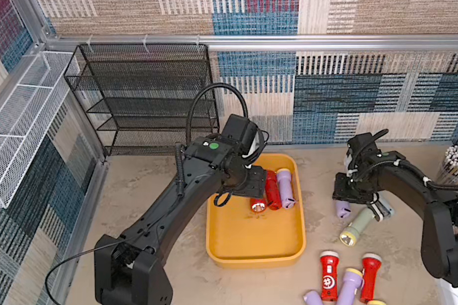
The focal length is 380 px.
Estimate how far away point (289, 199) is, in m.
1.05
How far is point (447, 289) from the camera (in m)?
0.62
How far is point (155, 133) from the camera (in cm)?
120.6
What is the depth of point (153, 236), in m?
0.51
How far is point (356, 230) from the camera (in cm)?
98.5
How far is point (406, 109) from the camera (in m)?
1.17
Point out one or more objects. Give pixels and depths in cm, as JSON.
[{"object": "red flashlight", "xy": [370, 264], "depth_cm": 92.6}, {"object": "black mesh shelf rack", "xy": [142, 97], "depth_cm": 111.4}, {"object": "purple flashlight centre cluster", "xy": [352, 281], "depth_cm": 89.8}, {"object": "red flashlight white logo", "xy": [329, 261], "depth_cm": 93.4}]
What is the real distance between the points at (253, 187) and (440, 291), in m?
0.40
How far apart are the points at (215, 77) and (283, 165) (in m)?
0.32
